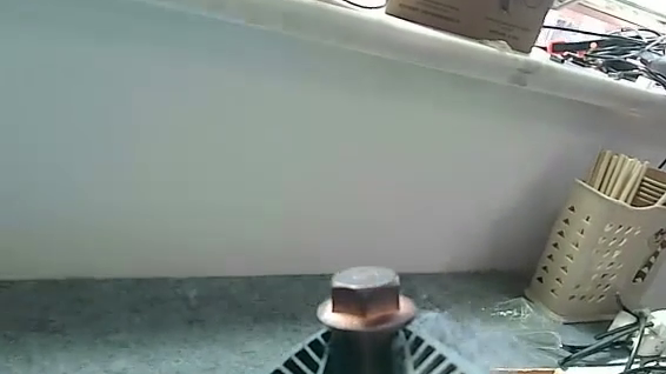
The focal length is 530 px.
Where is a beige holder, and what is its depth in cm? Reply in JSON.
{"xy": [607, 245], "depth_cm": 61.1}
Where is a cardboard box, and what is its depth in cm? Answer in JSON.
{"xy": [479, 6], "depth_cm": 52.0}
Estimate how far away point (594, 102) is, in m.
0.601
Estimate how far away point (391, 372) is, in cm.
11.6
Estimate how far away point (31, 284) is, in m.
0.441
